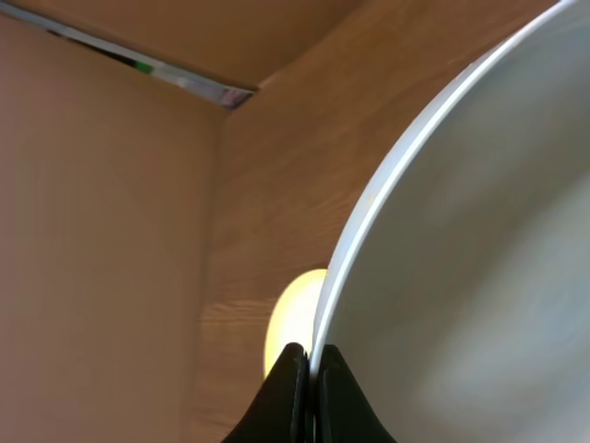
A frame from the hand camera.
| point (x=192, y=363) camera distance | 0.689 m. |
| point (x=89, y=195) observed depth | 0.654 m. |
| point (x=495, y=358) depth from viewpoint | 0.134 m. |
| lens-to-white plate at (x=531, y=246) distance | 0.123 m. |
